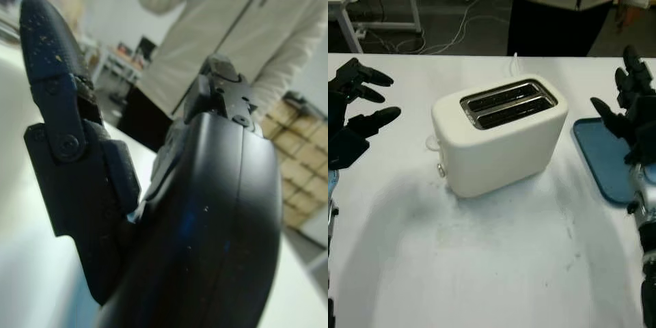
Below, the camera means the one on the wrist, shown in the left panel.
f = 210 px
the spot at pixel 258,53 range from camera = 57.7 centimeters
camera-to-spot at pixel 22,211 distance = 20.3 centimeters
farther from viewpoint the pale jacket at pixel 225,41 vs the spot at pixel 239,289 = the pale jacket at pixel 225,41
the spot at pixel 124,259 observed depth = 7.1 centimeters
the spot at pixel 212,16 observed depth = 55.6 centimeters
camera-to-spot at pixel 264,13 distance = 54.3 centimeters
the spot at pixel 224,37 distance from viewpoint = 56.7 centimeters
